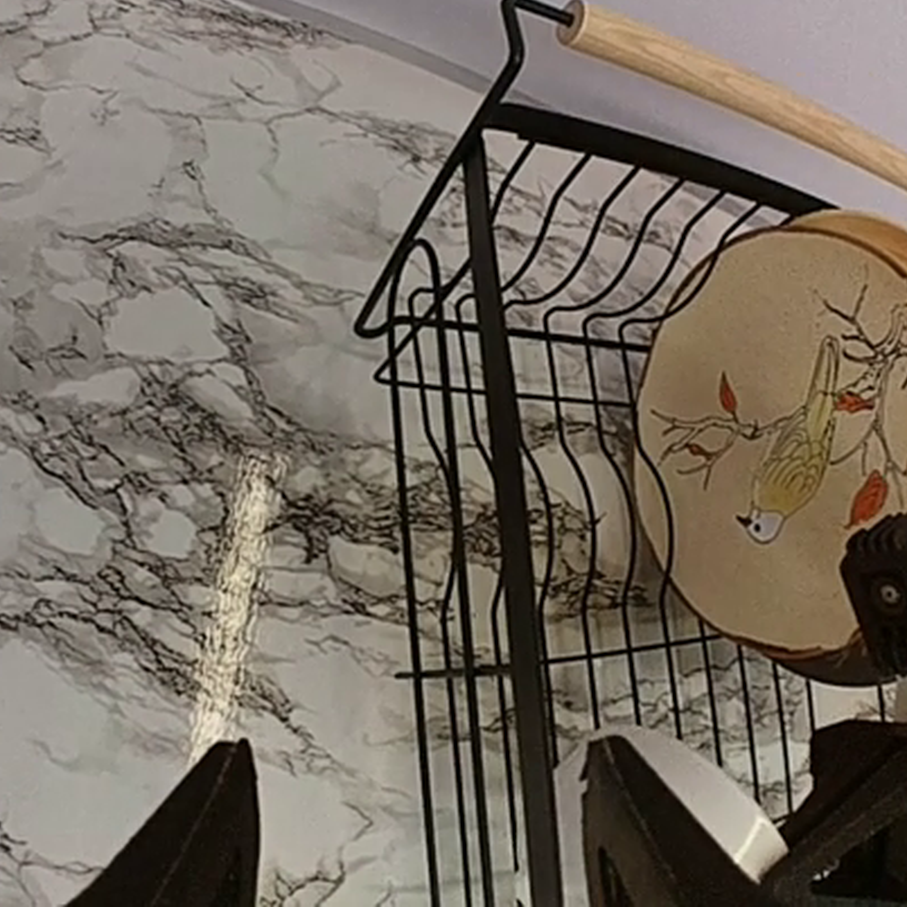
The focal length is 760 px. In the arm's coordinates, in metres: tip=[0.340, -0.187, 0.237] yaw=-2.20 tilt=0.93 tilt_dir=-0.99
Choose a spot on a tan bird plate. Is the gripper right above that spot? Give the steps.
Tan bird plate: pixel (802, 377)
Going straight down, the gripper lands at: (190, 727)
Offset right in the picture ≈ 0.234 m
Offset up in the picture ≈ 0.138 m
Picture right, in the arm's axes = (cos(yaw), sin(yaw)) = (cos(-2.20), sin(-2.20)) = (-0.589, -0.808)
Picture up, in the arm's axes = (-sin(yaw), cos(yaw)) = (0.808, -0.589)
Move = offset right · picture right + offset up · picture up = 0.234 · (-0.589, -0.808) + 0.138 · (0.808, -0.589) = (-0.026, -0.270) m
New position = tip + move = (0.340, -0.187) + (-0.026, -0.270) = (0.314, -0.457) m
Distance to move = √((-0.026)² + (-0.270)²) = 0.271 m
Lined up (within 0.02 m)? 0.271 ≥ 0.02, so no
